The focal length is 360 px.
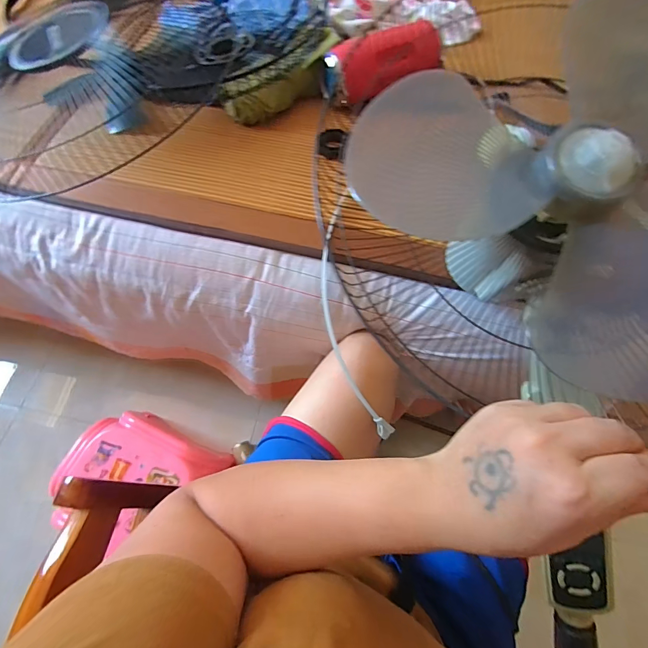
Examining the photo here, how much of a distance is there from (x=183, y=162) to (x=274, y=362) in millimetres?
333

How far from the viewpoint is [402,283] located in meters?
0.48

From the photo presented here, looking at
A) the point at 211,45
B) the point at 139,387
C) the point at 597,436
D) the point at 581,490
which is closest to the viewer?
the point at 581,490

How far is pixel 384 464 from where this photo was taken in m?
0.24

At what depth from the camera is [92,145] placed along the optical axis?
0.53 meters

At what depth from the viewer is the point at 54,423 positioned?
100.7cm

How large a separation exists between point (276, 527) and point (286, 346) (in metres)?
0.33

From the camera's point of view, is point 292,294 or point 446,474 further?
point 292,294

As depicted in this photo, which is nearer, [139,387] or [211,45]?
[211,45]

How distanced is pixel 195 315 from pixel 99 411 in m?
0.69

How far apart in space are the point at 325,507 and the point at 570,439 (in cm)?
15.3

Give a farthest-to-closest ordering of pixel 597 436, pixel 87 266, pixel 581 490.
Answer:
pixel 87 266, pixel 597 436, pixel 581 490

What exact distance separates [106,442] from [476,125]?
823 mm

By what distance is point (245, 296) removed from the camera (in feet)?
1.67

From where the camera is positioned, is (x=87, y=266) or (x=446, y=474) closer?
(x=446, y=474)

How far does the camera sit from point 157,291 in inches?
20.59

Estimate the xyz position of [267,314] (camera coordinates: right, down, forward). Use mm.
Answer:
(-81, -13, 516)

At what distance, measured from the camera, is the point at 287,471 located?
0.26 metres

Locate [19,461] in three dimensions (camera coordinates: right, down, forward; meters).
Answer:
(-0.785, 0.356, 0.939)

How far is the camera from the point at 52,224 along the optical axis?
1.668 ft

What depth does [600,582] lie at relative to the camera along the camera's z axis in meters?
0.39

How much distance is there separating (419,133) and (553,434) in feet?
0.93

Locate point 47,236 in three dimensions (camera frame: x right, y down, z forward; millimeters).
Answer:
(-389, -123, 512)
